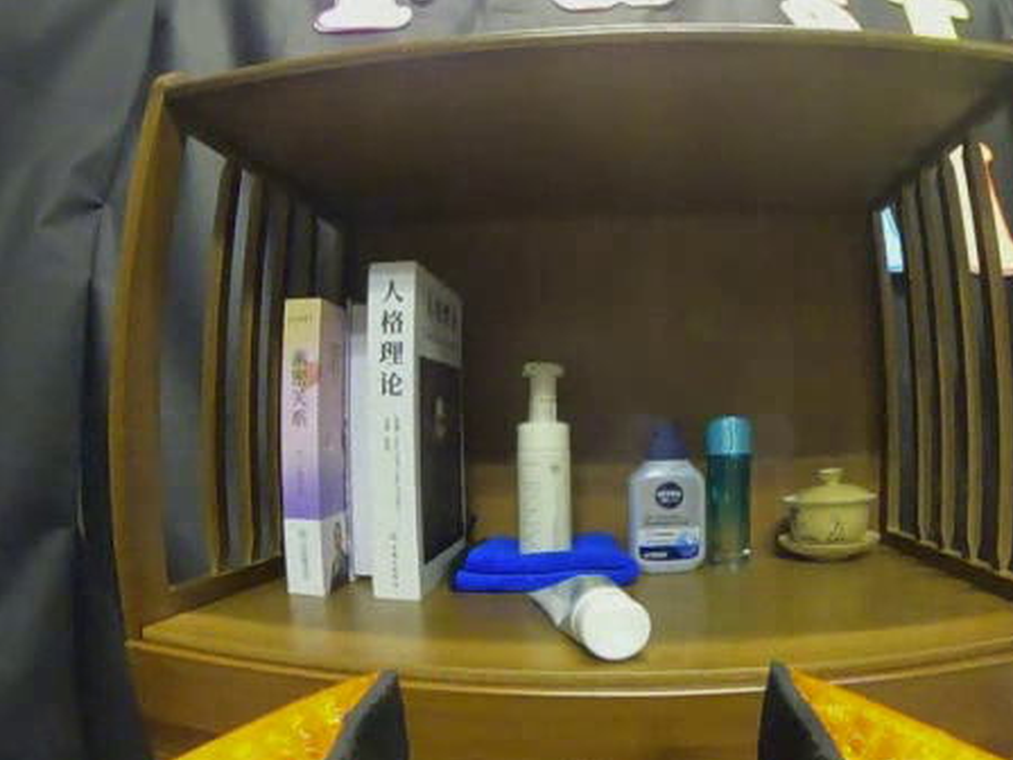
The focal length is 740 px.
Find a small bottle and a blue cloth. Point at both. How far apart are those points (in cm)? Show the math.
Small bottle: at (661, 487), depth ≈ 57.6 cm
Blue cloth: at (491, 571), depth ≈ 52.6 cm
Offset in the image plane ≈ 14.3 cm
Depth offset = 57.6 − 52.6 = 5.0 cm
Total distance = √(offset in the image plane² + depth offset²) = √(14.3² + 5.0²) = 15.1 cm
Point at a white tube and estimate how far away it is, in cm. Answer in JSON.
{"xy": [591, 611], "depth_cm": 36.2}
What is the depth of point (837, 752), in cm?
10.6
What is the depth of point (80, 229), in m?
0.87
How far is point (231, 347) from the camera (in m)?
0.52
